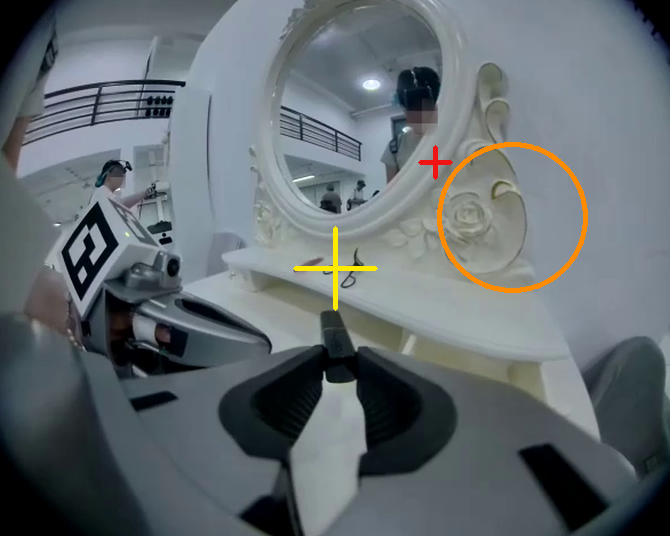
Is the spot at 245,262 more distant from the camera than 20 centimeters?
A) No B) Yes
B
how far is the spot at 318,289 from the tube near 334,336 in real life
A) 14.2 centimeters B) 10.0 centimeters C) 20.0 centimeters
A
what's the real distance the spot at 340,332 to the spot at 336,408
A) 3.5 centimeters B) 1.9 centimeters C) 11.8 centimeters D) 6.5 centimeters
C
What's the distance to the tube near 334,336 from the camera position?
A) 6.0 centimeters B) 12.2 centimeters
B
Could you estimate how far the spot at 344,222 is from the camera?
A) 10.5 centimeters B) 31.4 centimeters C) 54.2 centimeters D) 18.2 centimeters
B
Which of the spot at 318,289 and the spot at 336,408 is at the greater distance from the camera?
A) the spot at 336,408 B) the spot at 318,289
B
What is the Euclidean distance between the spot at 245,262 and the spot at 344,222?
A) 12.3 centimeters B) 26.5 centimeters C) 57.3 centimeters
B
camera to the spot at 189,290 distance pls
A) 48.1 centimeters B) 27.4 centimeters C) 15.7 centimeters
A
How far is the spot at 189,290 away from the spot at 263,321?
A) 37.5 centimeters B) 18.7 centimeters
A
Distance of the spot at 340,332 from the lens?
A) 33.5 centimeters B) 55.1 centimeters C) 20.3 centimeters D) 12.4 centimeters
D
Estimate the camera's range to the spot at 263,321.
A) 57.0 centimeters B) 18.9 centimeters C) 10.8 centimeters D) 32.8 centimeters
D
